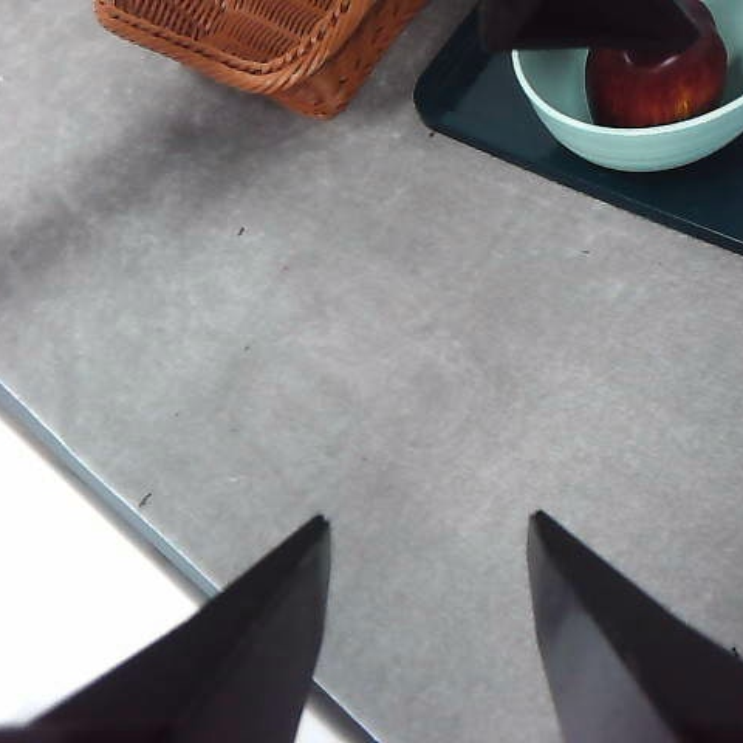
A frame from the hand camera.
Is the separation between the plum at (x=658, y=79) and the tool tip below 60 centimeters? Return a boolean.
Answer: true
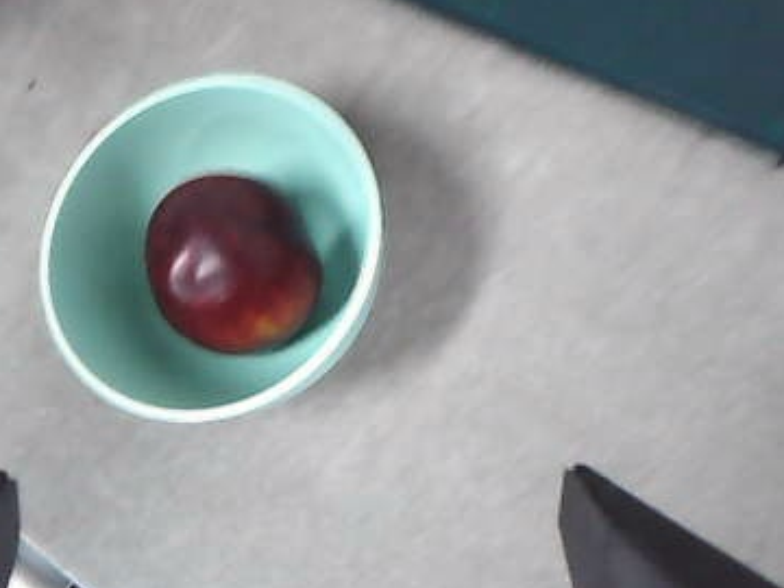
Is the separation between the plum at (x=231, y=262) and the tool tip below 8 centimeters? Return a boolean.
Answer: false
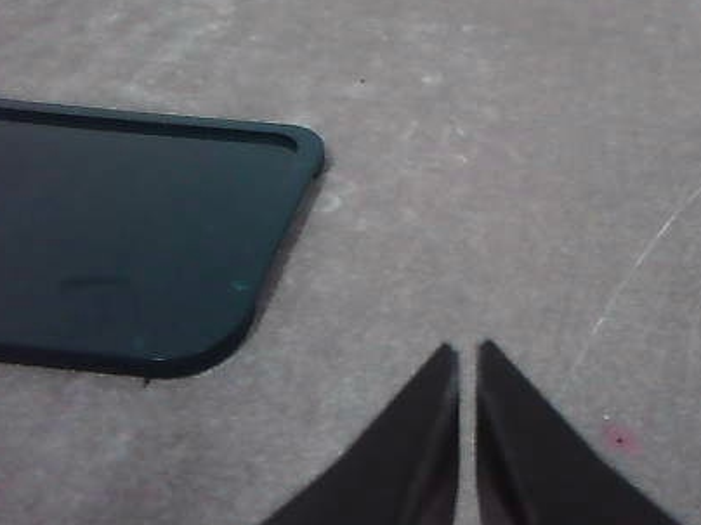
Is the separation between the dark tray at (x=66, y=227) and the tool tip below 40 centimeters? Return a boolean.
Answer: true
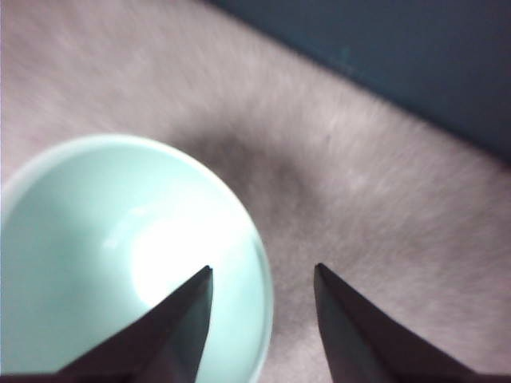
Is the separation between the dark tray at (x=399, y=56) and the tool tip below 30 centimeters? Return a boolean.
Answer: true
